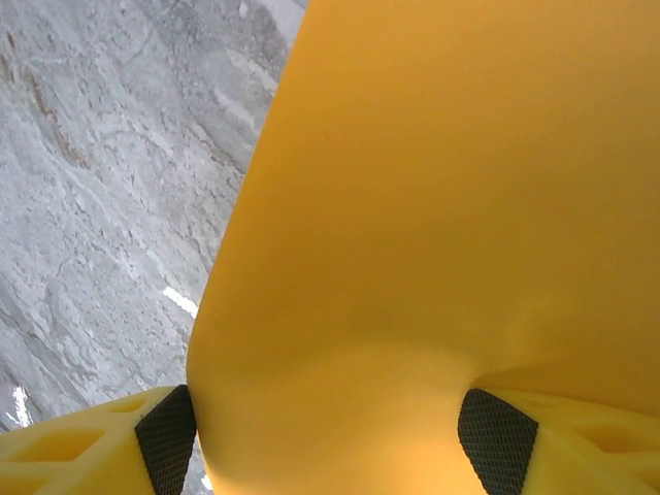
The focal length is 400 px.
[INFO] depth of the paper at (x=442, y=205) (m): 0.077
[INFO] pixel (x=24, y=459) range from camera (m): 0.063
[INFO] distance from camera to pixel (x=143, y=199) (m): 0.116
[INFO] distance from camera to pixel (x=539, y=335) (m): 0.077
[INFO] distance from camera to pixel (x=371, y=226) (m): 0.083
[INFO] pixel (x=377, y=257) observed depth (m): 0.085
